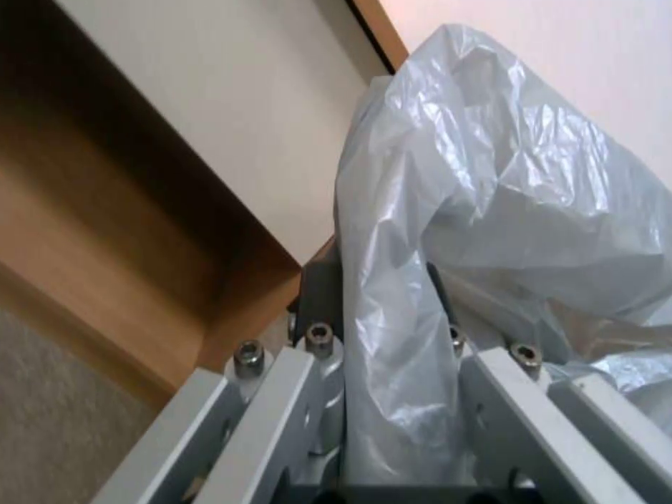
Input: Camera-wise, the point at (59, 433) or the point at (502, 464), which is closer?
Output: The point at (502, 464) sits closer.
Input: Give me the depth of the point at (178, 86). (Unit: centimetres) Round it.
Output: I'd say 25 cm.
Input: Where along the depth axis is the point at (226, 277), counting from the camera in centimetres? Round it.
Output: The camera is 52 cm from the point at (226, 277).
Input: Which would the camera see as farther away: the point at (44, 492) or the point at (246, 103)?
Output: The point at (44, 492) is farther.
